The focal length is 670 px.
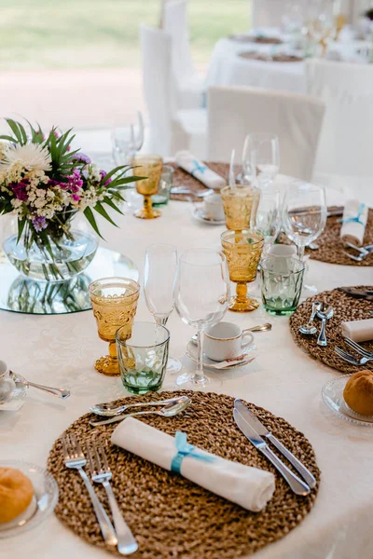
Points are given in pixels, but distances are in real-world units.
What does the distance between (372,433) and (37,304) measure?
74 centimetres

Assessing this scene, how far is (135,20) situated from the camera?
10.8 metres

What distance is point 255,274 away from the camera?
142 centimetres

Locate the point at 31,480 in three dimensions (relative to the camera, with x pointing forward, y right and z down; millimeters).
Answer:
(895, -207, 268)

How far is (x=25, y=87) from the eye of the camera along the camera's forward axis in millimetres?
7809

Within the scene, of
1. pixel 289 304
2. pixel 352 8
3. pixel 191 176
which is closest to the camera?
pixel 289 304

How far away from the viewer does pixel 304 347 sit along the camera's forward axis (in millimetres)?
1261

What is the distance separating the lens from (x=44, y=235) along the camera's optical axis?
142 centimetres

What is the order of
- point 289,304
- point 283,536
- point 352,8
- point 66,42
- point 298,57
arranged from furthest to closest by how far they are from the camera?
point 66,42 > point 352,8 > point 298,57 > point 289,304 > point 283,536

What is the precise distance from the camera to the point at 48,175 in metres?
1.39

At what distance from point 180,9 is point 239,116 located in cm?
247

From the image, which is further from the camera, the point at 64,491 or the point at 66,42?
the point at 66,42

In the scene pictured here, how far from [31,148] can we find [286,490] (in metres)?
0.84

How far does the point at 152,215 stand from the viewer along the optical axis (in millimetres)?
1910

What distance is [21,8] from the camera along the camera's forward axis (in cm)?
1084

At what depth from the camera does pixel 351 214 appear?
1829 millimetres

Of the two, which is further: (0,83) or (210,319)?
(0,83)

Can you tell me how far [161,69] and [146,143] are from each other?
1.72 m

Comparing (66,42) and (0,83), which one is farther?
(66,42)

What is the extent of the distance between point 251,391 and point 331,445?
0.18 m

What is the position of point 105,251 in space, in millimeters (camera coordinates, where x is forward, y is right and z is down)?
(1693, -204, -72)

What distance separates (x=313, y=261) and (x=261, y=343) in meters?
0.44

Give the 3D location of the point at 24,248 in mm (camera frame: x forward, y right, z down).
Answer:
(1492, -360, -70)
